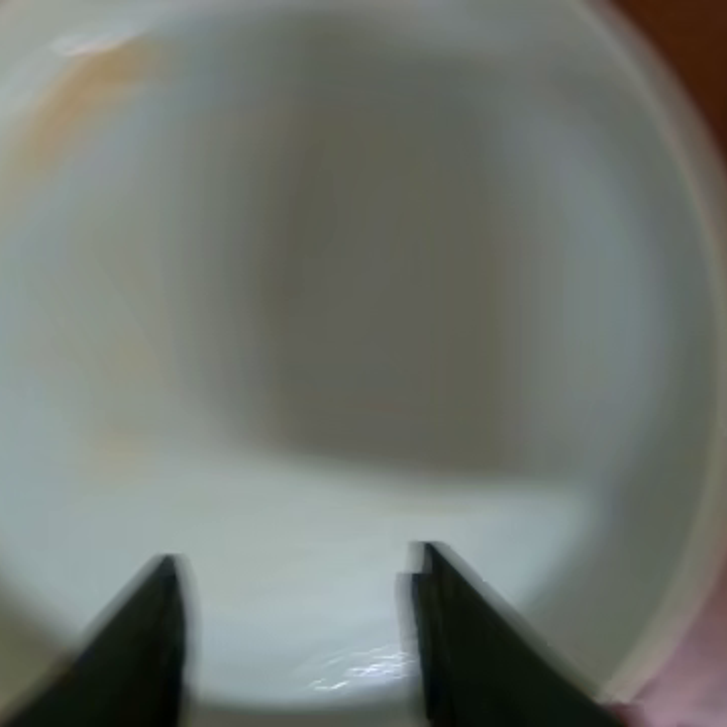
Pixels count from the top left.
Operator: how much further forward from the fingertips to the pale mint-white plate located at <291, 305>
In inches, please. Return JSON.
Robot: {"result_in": 2.4}
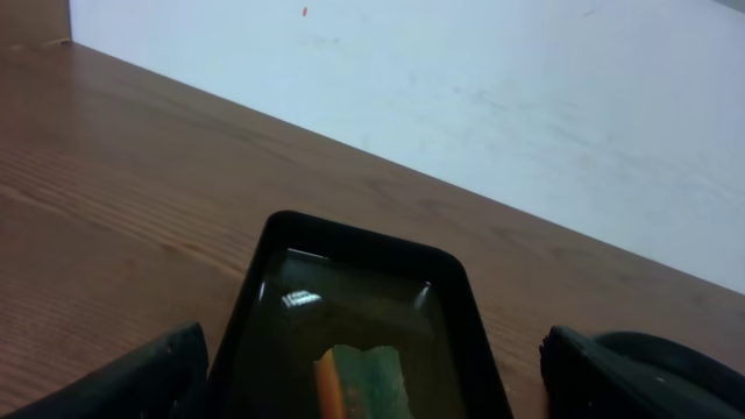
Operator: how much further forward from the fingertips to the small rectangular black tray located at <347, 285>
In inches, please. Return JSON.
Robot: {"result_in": 8.3}
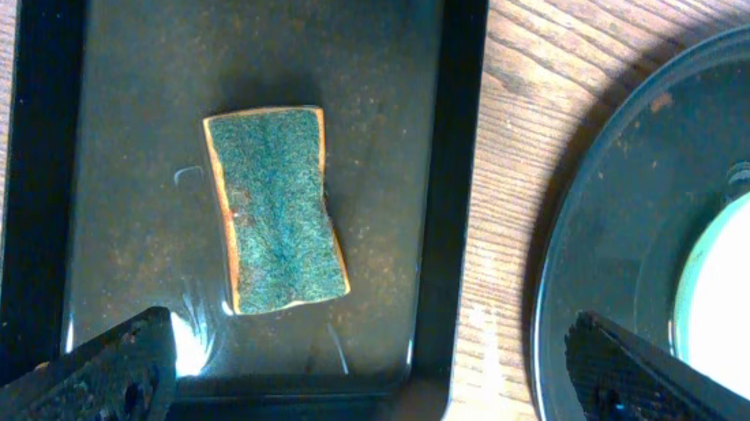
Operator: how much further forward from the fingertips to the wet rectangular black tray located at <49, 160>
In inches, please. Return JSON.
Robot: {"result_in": 4.0}
